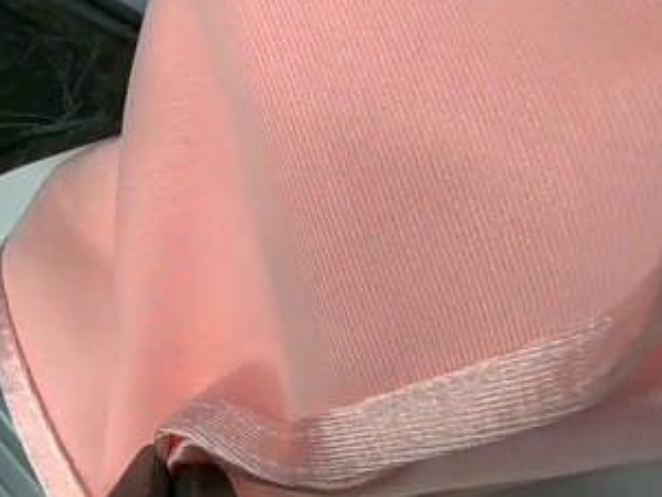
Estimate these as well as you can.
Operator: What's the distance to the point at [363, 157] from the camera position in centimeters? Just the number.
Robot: 11.3
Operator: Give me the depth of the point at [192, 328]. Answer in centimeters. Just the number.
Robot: 13.8
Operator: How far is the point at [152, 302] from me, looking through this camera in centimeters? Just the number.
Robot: 14.0
